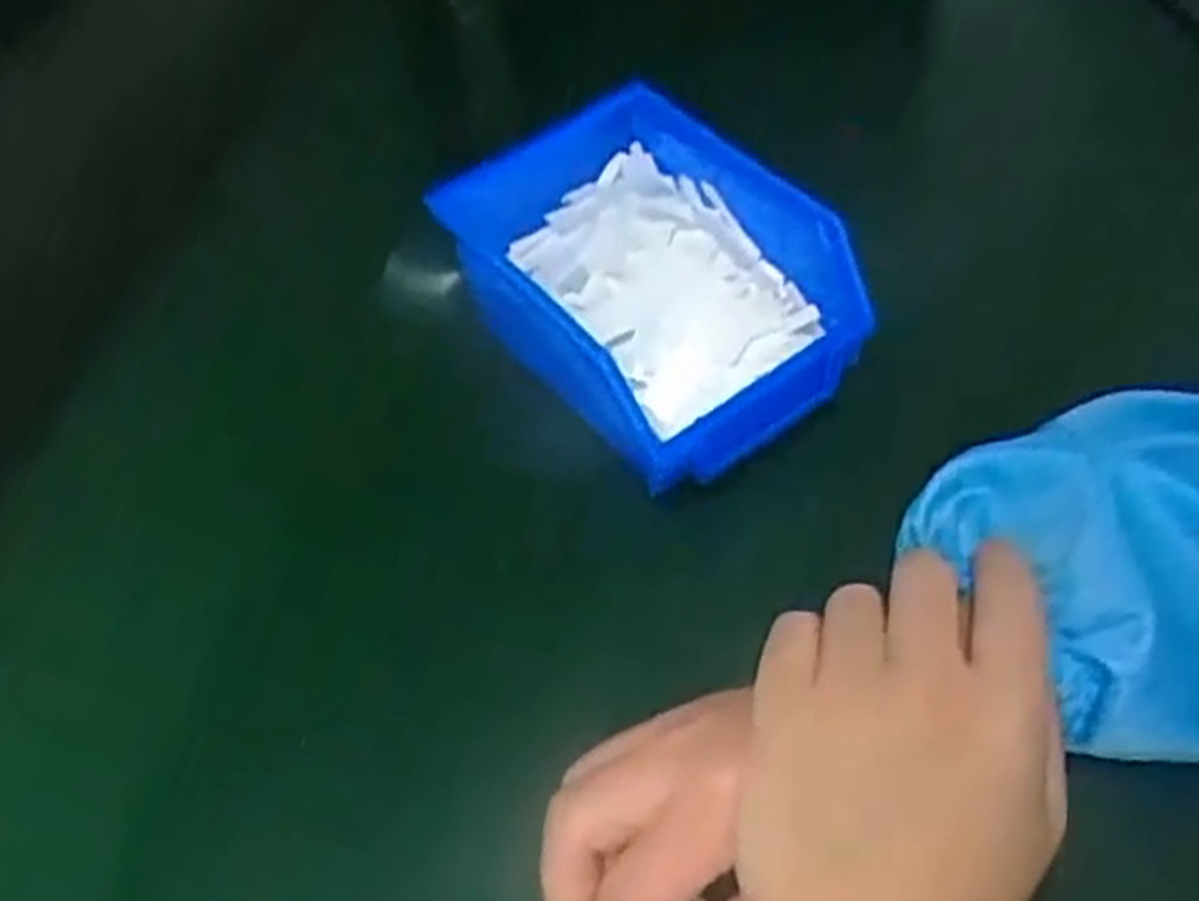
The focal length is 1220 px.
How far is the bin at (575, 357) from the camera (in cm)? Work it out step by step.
Endpoints: (560, 122), (767, 443)
True size ≈ 14.8 cm
Apparent size = √((767 − 560)² + (443 − 122)²) = 382 px
Distance from the camera = focal length × true size ÷ apparent size = 1220 × 14.8 ÷ 382 = 47.3 cm
